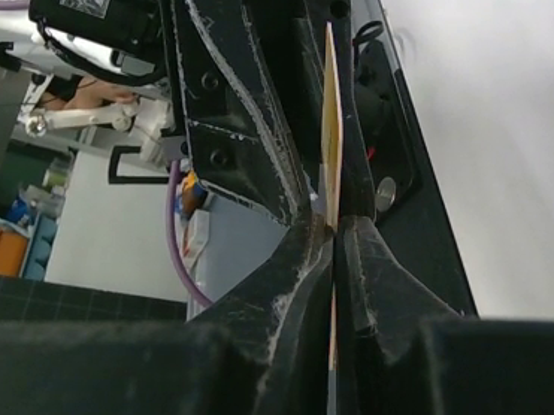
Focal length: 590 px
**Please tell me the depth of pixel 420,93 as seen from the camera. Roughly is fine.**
19 in

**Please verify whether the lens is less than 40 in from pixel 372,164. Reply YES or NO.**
YES

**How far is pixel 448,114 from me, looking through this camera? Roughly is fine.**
17 in

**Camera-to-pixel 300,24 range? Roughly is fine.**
7 in

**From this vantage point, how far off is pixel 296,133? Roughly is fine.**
8 in

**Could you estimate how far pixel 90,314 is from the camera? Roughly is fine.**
77 in

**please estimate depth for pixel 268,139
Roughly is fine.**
7 in

